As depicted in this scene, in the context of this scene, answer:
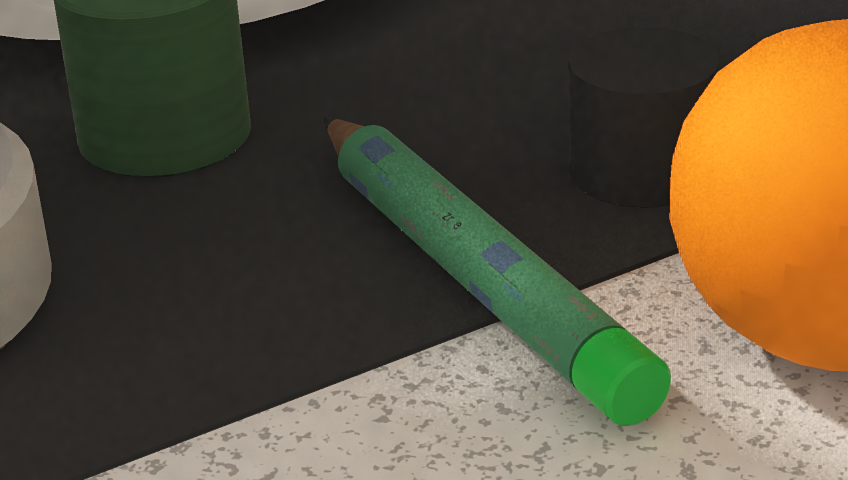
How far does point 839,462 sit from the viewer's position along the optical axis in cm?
37.9

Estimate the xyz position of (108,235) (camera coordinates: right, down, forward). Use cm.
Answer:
(-7.8, -0.1, 46.5)

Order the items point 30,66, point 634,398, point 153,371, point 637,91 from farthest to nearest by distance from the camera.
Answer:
point 30,66
point 637,91
point 153,371
point 634,398

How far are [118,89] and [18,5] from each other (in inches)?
4.09

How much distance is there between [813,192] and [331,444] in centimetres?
11.1

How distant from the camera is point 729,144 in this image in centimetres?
37.7

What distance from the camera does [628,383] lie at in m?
0.38

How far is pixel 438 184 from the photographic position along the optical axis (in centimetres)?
44.6

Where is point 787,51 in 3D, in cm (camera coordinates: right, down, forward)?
(7.4, -3.8, 38.3)

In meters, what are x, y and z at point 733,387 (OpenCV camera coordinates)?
(0.066, 0.031, 0.402)

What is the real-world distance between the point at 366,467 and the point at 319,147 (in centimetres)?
13.4

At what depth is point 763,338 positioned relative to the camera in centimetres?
38.8

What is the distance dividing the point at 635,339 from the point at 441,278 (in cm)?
6.5

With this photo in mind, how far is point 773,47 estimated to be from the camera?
1.274 ft

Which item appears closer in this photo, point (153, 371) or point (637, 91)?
point (153, 371)

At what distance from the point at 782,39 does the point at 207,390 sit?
143 millimetres

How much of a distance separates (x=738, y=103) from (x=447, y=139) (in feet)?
0.43

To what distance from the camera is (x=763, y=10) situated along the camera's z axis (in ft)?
1.82

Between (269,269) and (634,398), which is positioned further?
(269,269)

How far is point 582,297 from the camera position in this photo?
403 millimetres

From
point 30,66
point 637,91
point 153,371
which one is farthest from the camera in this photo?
point 30,66

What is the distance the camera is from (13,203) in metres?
0.42

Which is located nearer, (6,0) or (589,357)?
(589,357)
